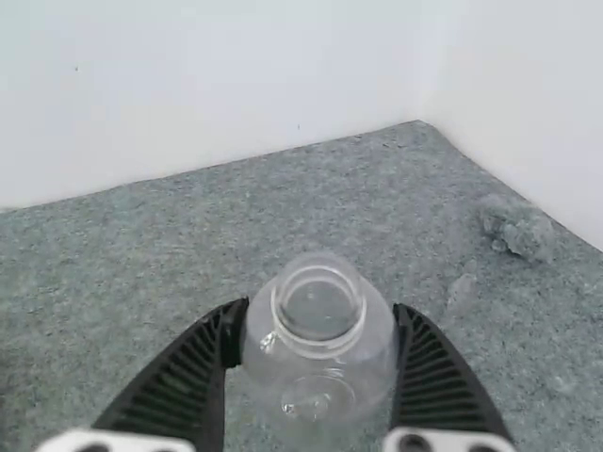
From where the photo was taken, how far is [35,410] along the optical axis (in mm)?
310

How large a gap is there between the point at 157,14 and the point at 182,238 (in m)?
0.230

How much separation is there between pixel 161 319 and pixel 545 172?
18.81 inches

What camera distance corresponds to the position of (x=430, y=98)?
686mm

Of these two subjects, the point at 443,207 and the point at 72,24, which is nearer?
the point at 72,24

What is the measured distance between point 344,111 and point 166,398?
0.585 metres

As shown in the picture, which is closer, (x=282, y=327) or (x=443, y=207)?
(x=282, y=327)

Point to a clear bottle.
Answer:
(320, 372)

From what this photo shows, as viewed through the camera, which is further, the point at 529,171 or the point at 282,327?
the point at 529,171

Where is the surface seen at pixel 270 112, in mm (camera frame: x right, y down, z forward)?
(-53, -154, 568)

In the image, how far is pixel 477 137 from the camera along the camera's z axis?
62.2 cm

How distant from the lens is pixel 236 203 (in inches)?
20.35

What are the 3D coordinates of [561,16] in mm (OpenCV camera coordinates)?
(272, -229, 460)

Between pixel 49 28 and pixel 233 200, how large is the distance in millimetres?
247

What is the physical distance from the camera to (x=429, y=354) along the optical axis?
0.338 ft

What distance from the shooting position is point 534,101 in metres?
0.521

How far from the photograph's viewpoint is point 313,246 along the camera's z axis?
1.544 ft

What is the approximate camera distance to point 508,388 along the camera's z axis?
13.56 inches
